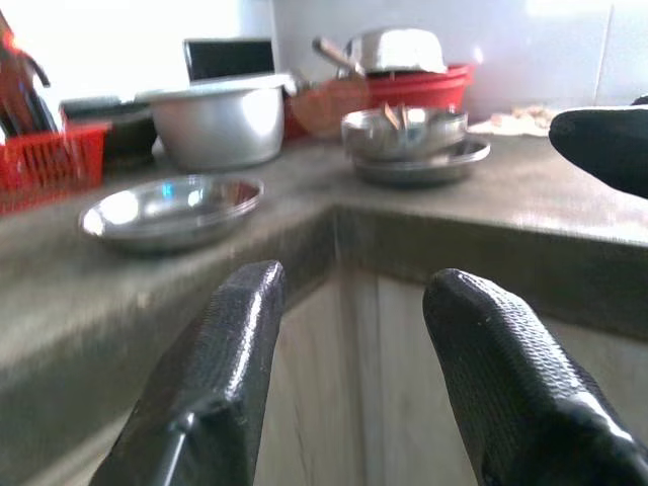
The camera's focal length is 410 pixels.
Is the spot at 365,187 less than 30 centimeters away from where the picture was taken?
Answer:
No
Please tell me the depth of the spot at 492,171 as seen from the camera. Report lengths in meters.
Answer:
Somewhere near 0.494 meters.
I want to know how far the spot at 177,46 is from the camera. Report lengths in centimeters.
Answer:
About 88.1 centimeters from the camera.
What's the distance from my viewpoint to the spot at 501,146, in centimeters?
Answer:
62.4 centimeters, roughly.
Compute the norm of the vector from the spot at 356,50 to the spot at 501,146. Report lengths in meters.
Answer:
Just about 0.293 meters.
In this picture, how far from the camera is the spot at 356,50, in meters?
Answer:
Approximately 0.703 meters.
